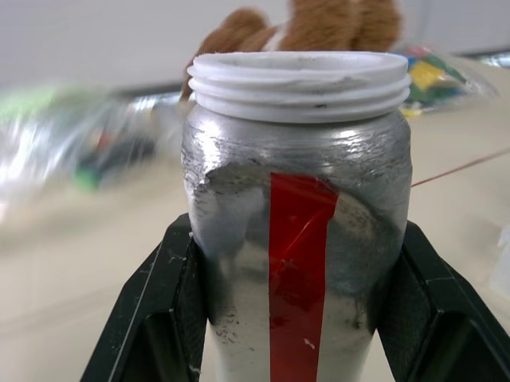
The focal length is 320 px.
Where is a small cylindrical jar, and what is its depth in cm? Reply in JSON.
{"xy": [296, 158], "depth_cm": 5.5}
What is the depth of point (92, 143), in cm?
28.5
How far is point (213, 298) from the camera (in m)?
0.073
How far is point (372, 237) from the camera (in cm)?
6.0
